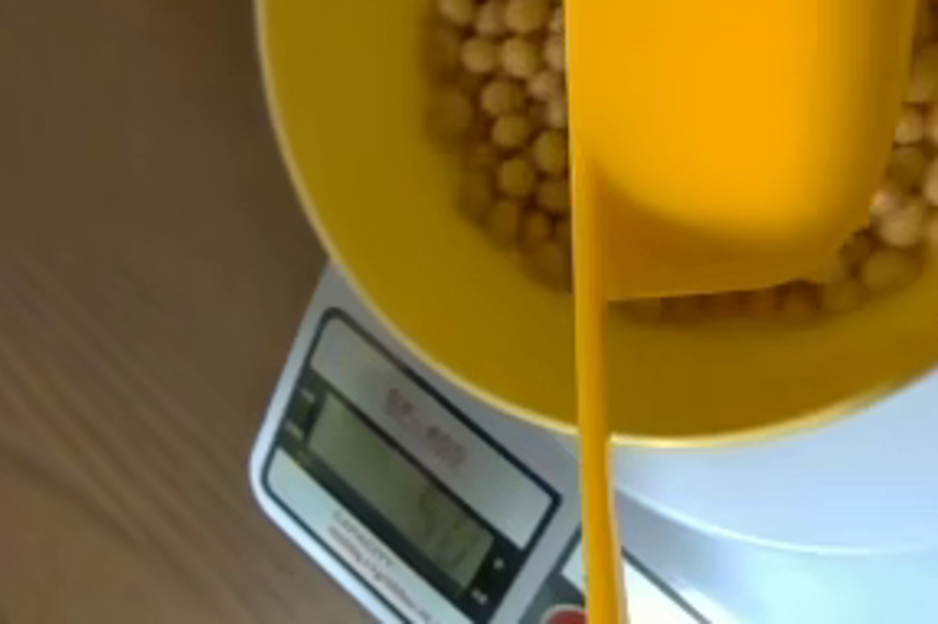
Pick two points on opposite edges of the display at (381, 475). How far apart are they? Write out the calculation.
Actual size: about 5.1 cm
Endpoints: (317, 417), (479, 564)
Apparent size = sqrt((479 - 317)^2 + (564 - 417)^2) = 219 px
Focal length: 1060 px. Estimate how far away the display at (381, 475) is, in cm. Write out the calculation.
Distance from the camera = focal length * actual size / apparent size = 1060 * 5.1 / 219 = 24.7 cm
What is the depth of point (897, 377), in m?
0.118
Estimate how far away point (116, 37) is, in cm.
27.3
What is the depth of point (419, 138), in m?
0.157
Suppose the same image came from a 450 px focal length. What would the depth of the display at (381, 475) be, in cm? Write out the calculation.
Distance from the camera = focal length * actual size / apparent size = 450 * 5.1 / 219 = 10.5 cm
